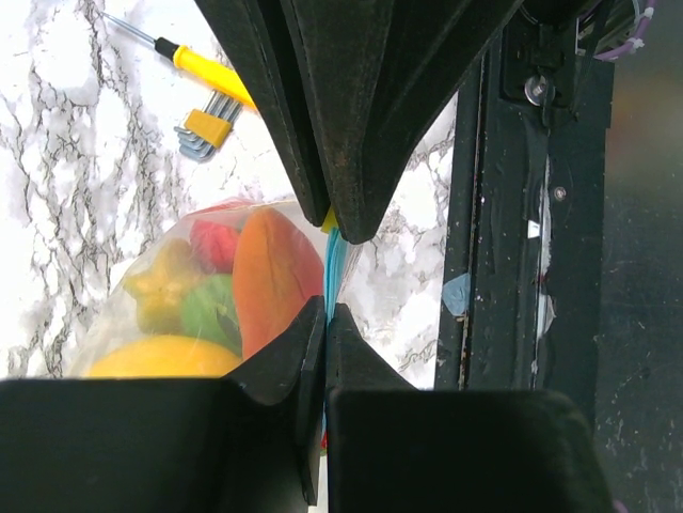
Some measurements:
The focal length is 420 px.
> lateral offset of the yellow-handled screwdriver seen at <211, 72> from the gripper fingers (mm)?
That's 100 millimetres to the left.
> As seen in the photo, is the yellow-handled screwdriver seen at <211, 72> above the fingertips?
Yes.
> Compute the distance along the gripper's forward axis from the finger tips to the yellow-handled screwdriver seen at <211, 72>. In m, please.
Around 0.251 metres forward.
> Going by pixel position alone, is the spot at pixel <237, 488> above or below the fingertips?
The spot at pixel <237, 488> appears below the fingertips in the photo.
